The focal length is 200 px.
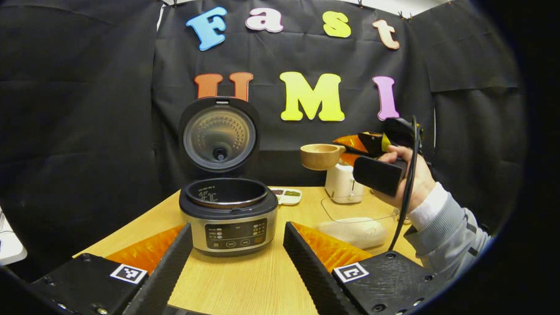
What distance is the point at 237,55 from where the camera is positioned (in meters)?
0.928

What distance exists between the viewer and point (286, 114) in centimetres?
100.2

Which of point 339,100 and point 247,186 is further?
point 339,100

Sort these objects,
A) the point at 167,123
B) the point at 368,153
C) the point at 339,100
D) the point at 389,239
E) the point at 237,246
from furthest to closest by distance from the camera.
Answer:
the point at 339,100, the point at 167,123, the point at 389,239, the point at 237,246, the point at 368,153

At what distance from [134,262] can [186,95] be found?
1049 millimetres

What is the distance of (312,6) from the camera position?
2.937 ft

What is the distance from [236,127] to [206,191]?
0.715 ft

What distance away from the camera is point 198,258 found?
353 mm

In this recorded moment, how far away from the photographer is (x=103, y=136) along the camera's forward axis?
0.598m

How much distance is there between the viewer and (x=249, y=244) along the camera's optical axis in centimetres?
36.8

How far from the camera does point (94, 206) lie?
54.2cm

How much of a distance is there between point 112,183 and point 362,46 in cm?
166.3

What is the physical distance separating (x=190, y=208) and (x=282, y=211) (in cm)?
38.0

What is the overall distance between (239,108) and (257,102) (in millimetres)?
543

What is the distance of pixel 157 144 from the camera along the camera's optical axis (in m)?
0.916

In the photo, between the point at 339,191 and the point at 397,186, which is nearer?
the point at 397,186

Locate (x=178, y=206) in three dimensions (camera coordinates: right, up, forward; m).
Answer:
(-0.353, -0.207, 0.604)

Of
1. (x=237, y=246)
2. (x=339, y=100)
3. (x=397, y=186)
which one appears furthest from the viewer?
(x=339, y=100)

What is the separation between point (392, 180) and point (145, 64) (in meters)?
1.185

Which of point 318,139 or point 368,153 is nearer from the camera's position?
point 368,153

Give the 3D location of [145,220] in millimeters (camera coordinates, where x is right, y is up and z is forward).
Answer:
(-390, -231, 455)

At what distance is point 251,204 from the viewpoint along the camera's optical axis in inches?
15.05

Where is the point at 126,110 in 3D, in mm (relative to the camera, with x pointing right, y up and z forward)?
(-739, 252, 704)
